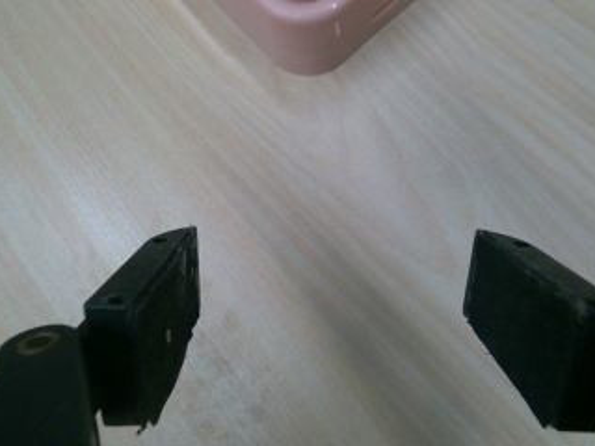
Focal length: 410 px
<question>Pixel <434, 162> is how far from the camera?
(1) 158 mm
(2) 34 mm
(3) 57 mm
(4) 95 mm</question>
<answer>1</answer>
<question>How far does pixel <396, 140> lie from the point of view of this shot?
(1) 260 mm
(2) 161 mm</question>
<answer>2</answer>
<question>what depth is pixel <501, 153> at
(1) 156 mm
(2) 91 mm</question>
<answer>1</answer>
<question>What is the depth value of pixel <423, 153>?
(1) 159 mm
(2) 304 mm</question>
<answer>1</answer>
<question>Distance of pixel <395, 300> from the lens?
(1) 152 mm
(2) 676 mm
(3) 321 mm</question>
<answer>1</answer>
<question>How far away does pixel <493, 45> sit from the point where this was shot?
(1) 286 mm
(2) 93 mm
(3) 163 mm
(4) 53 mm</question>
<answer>3</answer>
